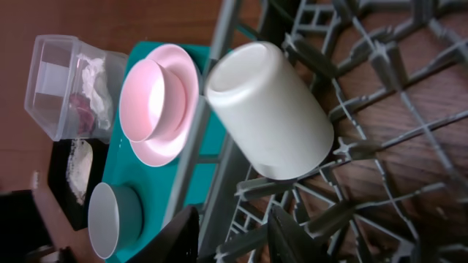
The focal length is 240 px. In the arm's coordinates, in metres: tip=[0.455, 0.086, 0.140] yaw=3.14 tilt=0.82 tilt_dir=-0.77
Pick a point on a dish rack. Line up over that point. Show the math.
Dish rack: pixel (295, 19)
Where the gripper would land: (332, 184)
Gap right in the picture ≈ -0.030 m
Gap up in the picture ≈ 0.164 m
Picture right, in the arm's axes = (cos(yaw), sin(yaw)) = (cos(3.14), sin(3.14)) = (-1.000, 0.002)
Picture up, in the arm's axes = (-sin(yaw), cos(yaw)) = (-0.002, -1.000)
Move = gap right × picture right + gap up × picture up = -0.030 × (-1.000, 0.002) + 0.164 × (-0.002, -1.000) = (0.030, -0.164) m
Goal = tip + move = (0.455, 0.086) + (0.030, -0.164) = (0.485, -0.078) m
Distance to move = √(0.030² + (-0.164)²) = 0.167 m
Lined up already (within 0.02 m)? 0.167 ≥ 0.02, so no
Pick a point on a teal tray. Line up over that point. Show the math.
Teal tray: pixel (150, 180)
Where the gripper would land: (332, 184)
Gap right in the picture ≈ -0.293 m
Gap up in the picture ≈ -0.016 m
Picture right, in the arm's axes = (cos(yaw), sin(yaw)) = (cos(3.14), sin(3.14)) = (-1.000, 0.002)
Picture up, in the arm's axes = (-sin(yaw), cos(yaw)) = (-0.002, -1.000)
Move = gap right × picture right + gap up × picture up = -0.293 × (-1.000, 0.002) + (-0.016) × (-0.002, -1.000) = (0.293, 0.015) m
Goal = tip + move = (0.455, 0.086) + (0.293, 0.015) = (0.748, 0.101) m
Distance to move = √(0.293² + 0.015²) = 0.293 m
Lined up already (within 0.02 m)? 0.293 ≥ 0.02, so no
